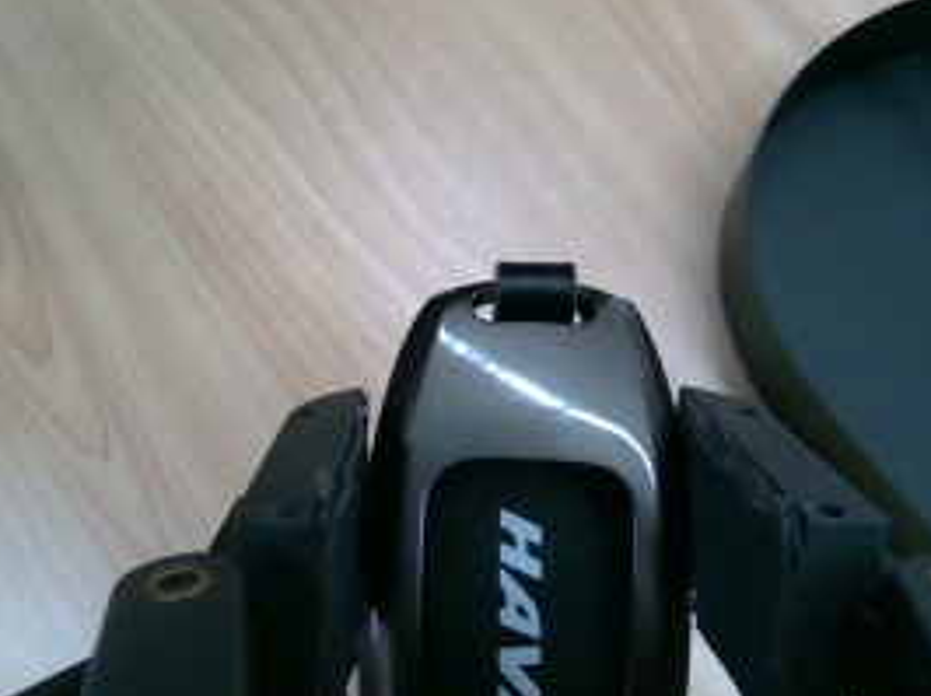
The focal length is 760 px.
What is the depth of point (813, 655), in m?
0.072
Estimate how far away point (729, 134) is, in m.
0.240
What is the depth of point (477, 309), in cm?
10.2
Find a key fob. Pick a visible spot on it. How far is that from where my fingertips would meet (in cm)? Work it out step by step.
Where the fingertips would meet: pixel (517, 449), depth ≈ 11.2 cm
Key fob: pixel (523, 666), depth ≈ 8.4 cm
Ahead = object depth - fingertip depth = 8.4 - 11.2 = -2.8 cm
Right of the fingertips ≈ -0.2 cm
Down from the fingertips ≈ 2.3 cm
Total distance = sqrt(ahead^2 + right^2 + down^2) = sqrt((-2.8)^2 + (-0.2)^2 + 2.3^2) = 3.6 cm
